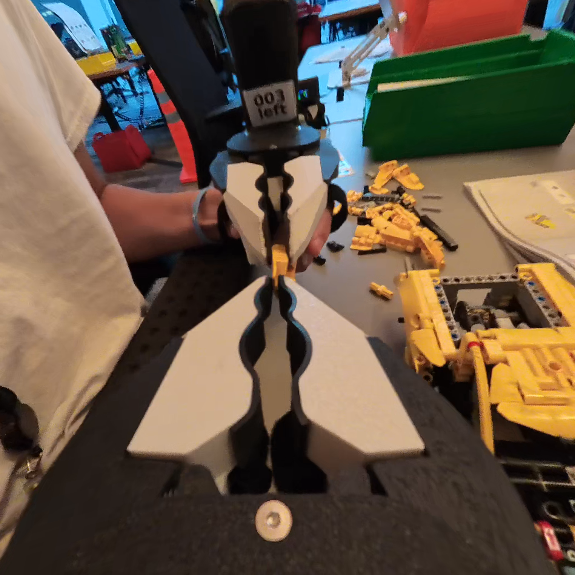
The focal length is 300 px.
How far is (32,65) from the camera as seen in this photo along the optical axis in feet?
0.85

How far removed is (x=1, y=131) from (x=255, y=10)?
186mm

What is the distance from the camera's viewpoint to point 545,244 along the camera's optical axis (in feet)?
0.99

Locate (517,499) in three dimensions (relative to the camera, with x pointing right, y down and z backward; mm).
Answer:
(42, 39, -54)

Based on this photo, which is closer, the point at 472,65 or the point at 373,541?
the point at 373,541

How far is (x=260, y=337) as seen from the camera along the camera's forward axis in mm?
104

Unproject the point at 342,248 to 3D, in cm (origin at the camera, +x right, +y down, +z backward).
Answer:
(6.5, -4.3, -37.2)

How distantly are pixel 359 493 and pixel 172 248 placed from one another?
14.82 inches

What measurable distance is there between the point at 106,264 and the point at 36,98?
13.5 cm

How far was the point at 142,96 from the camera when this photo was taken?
4.40 metres

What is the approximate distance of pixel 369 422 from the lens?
0.07 metres

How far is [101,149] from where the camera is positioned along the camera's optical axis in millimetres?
3025

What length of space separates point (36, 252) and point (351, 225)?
33.4cm

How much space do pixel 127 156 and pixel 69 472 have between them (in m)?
3.60

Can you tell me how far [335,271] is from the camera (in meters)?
0.35

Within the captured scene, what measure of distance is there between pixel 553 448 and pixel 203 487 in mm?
185

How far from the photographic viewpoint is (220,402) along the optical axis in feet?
0.24

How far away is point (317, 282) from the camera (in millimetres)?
338

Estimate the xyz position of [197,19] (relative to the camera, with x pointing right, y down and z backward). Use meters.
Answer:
(-0.785, -2.282, -2.815)
